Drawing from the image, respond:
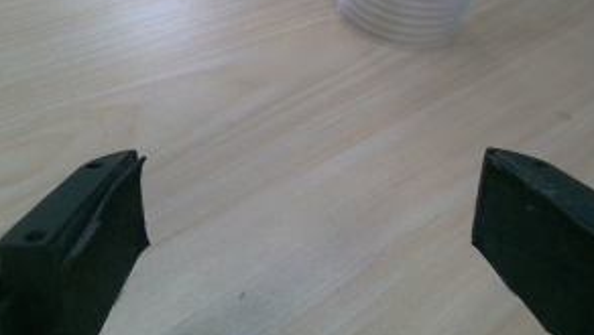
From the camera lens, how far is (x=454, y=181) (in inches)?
7.29

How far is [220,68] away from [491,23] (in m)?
0.161

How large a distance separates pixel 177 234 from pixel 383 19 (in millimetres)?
145

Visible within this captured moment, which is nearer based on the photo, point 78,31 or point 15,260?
point 15,260

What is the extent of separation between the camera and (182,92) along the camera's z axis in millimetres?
194

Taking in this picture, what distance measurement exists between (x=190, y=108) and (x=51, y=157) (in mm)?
58

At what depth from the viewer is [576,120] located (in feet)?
0.712

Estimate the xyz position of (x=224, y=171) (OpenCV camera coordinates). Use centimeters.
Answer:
(-2.9, 0.1, 17.2)

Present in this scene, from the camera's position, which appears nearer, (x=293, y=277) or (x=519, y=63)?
(x=293, y=277)

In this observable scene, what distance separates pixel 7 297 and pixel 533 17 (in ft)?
0.968

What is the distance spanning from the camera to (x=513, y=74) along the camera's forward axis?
232mm

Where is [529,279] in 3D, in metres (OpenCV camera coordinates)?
(0.042, 0.020, 0.085)

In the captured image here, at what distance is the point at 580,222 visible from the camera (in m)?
0.072

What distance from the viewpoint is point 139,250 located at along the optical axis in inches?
3.82

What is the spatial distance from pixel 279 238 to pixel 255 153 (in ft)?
0.127

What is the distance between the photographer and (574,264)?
73 millimetres

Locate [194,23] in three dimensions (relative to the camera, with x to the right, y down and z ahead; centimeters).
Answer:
(-5.4, -7.5, 22.2)

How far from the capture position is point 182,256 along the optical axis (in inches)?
5.89

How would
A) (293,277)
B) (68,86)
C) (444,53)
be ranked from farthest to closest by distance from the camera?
1. (444,53)
2. (68,86)
3. (293,277)

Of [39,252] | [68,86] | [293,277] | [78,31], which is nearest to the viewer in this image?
[39,252]

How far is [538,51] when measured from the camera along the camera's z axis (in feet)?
0.808

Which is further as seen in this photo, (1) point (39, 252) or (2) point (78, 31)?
(2) point (78, 31)

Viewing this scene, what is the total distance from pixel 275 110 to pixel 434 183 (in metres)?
0.073
